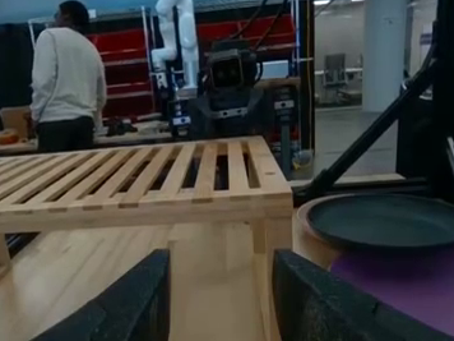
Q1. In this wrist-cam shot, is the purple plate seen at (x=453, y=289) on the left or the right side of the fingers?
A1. Right.

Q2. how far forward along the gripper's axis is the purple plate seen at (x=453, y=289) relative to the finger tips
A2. Roughly 28.5 centimeters.

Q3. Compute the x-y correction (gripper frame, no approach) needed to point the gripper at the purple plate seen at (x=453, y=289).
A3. Right: 27.0 centimeters, down: 18.5 centimeters.

